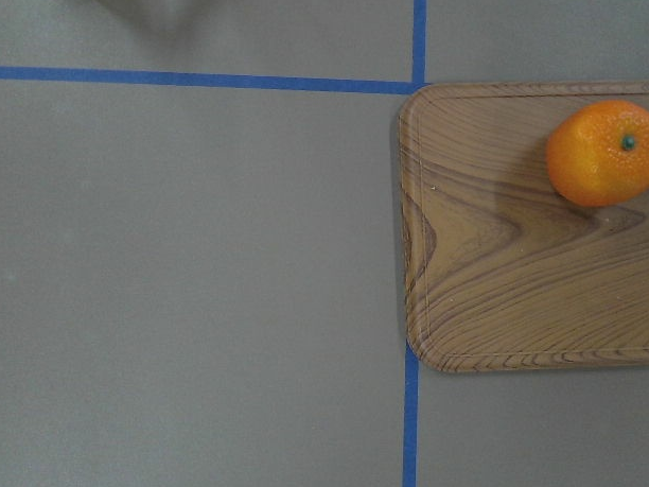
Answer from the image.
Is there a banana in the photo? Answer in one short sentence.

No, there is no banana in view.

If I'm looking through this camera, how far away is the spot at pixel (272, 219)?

37.5 cm

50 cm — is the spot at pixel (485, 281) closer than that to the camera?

yes

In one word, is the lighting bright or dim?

Dim

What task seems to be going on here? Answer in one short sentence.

It looks like a pick-and-place task involving a piece of fruit and a tray.

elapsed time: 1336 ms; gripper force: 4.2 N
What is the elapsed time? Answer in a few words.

1336 ms

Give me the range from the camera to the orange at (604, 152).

31.7 cm

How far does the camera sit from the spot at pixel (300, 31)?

38.6 cm

